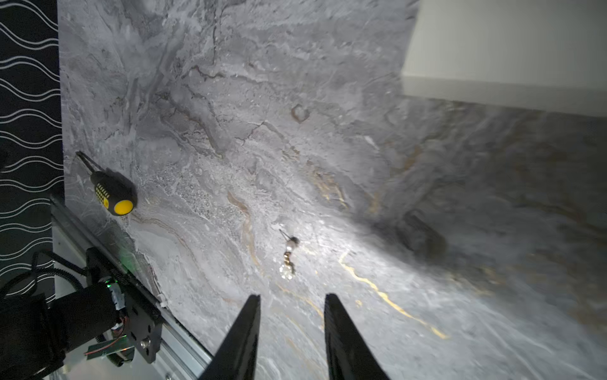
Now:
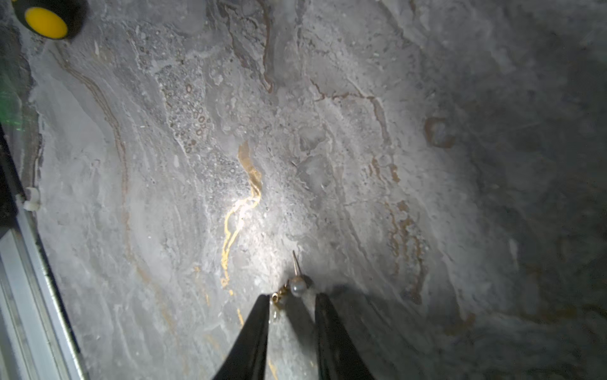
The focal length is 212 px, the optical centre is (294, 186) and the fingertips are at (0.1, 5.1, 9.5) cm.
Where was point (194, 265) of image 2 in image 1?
[244, 275]
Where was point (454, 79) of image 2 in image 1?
[289, 82]
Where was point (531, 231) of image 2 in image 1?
[370, 124]
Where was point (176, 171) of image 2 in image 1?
[210, 232]
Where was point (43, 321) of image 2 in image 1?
[200, 363]
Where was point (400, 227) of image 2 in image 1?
[315, 175]
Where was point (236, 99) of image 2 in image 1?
[212, 174]
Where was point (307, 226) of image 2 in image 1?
[277, 210]
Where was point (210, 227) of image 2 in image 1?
[239, 248]
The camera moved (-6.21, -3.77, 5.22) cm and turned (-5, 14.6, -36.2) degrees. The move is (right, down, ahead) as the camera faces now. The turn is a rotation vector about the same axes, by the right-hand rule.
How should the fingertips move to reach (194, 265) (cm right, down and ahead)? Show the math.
Match in image 1: (244, 275)
Lens distortion: small
Without the rotation = (244, 275) rotated by (5, -14.6, 36.2) degrees = (144, 196)
Disparity in y = 196 - 265 = -69 px
Pixels from centre = 196 - 186 = 10 px
Depth = (focal length * move down - pixels from centre * move ahead) / disparity = (212 * (-3.77) - 10 * 5.22) / (-69) = (-799.24 - 52.2) / (-69) = -851.44 / (-69) = 12.3 cm
Right of the camera ~ -5.8 cm
Down from the camera ~ 4.3 cm
From the fingertips = (right, down, depth) - fingertips = (-5.8, 4.3, 12.3) - (0.1, 5.1, 9.5) = (-5.9, -0.8, 2.8) cm
If I closed now, would that point be between the fingertips? no
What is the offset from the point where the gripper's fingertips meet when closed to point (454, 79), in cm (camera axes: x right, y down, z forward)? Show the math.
Match in image 1: (289, 82)
Lens distortion: small
Without the rotation = (289, 82) rotated by (5, -14.6, 36.2) degrees = (308, 61)
Disparity in x = 308 - 454 = -146 px
Pixels from centre = 308 - 294 = 14 px
Depth = (focal length * move right - pixels from centre * move ahead) / disparity = (212 * (-6.21) - 14 * 5.22) / (-146) = (-1316.52 - 73.08) / (-146) = -1389.6 / (-146) = 9.5 cm
Right of the camera ~ 7.2 cm
Down from the camera ~ -4.5 cm
From the fingertips = (right, down, depth) - fingertips = (7.2, -4.5, 9.5) - (0.1, 5.1, 9.5) = (7.1, -9.6, 0.0) cm
If I closed now, would that point be between the fingertips? no
